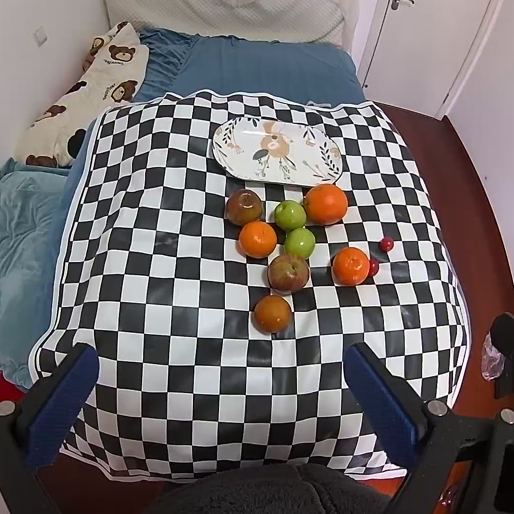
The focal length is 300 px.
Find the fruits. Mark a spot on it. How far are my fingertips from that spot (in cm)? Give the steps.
Where the fingertips would meet: pixel (218, 333), depth ≈ 13.1 cm
Fruits: pixel (289, 272), depth ≈ 42.9 cm
Forward = object depth - fingertip depth = 42.9 - 13.1 = 29.8 cm
Right of the fingertips ≈ 10.3 cm
Down from the fingertips ≈ -1.0 cm
Straight-line distance = √(forward² + right² + down²) = √(29.8² + 10.3² + (-1.0)²) = 31.5 cm
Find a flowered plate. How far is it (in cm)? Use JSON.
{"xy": [233, 154], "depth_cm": 55.0}
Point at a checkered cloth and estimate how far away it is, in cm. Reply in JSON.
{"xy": [170, 315], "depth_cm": 41.1}
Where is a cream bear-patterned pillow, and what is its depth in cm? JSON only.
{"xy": [103, 74], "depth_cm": 115.2}
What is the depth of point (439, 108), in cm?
167.3
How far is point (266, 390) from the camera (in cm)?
39.1
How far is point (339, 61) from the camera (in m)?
1.28
